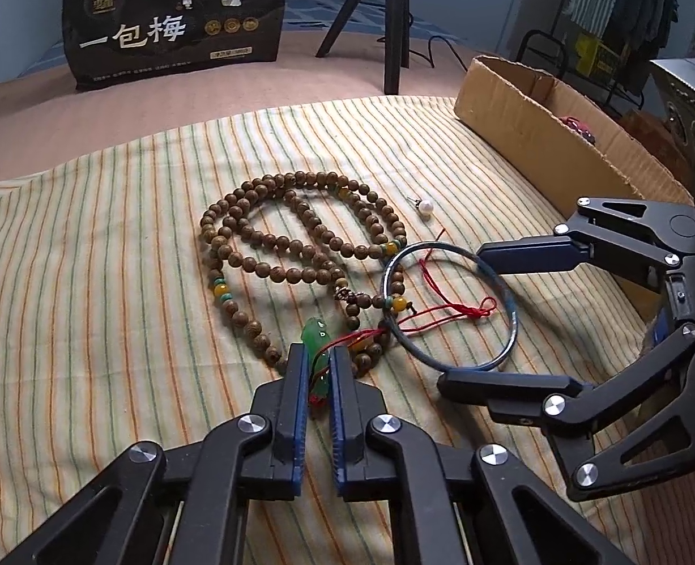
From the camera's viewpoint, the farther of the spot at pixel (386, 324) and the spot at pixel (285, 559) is the spot at pixel (386, 324).
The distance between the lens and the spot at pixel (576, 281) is 18.9cm.
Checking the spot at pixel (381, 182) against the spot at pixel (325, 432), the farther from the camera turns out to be the spot at pixel (381, 182).
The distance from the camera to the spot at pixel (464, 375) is 12.3cm.
